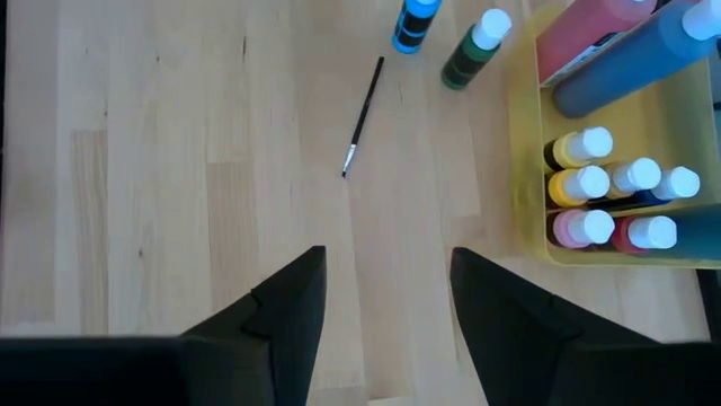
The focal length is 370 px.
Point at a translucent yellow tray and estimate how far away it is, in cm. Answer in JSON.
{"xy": [659, 122], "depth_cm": 42.2}
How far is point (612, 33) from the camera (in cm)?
29.8
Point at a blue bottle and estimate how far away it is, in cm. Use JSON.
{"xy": [671, 41], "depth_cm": 28.3}
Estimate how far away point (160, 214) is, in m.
0.356
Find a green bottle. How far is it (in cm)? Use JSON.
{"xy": [479, 45], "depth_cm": 32.7}
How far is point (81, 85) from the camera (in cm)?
36.5
